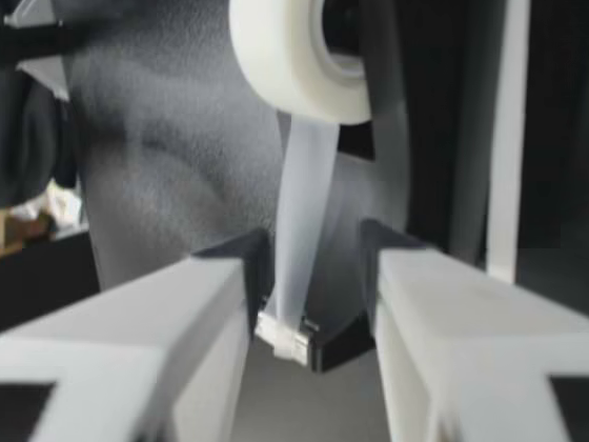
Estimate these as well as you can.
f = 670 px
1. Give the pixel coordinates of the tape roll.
298,43
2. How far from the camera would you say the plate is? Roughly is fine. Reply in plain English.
I can't find the plate in this picture.
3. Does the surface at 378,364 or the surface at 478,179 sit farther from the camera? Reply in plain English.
That would be the surface at 378,364.
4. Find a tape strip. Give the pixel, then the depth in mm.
306,209, 178 mm
